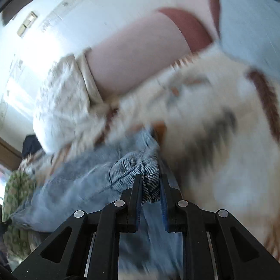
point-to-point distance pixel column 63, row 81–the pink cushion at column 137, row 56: 11.4 in
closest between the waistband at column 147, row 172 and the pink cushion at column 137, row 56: the waistband
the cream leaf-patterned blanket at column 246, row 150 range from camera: 5.3 in
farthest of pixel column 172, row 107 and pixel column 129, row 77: pixel column 129, row 77
